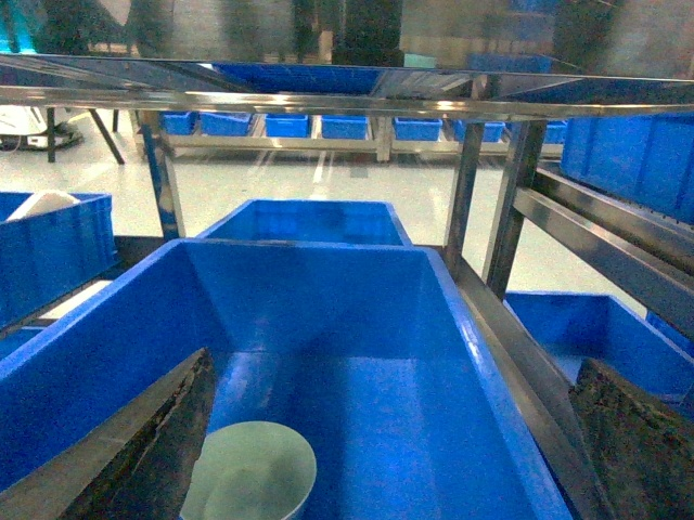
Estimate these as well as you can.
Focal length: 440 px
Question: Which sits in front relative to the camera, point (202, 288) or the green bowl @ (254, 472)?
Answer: The green bowl @ (254, 472).

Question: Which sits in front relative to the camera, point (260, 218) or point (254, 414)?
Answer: Point (254, 414).

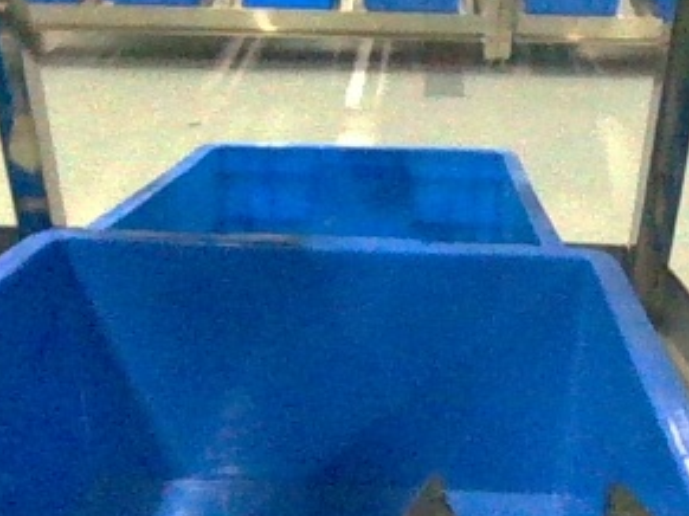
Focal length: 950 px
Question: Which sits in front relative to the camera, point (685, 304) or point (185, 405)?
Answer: Point (185, 405).

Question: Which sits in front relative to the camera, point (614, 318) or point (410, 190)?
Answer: Point (614, 318).

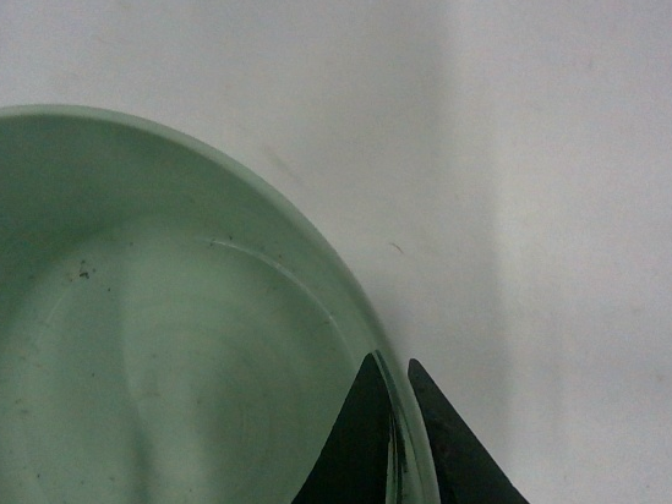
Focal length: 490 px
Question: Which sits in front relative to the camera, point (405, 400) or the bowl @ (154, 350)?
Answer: Point (405, 400).

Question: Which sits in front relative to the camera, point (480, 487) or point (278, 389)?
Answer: Point (480, 487).

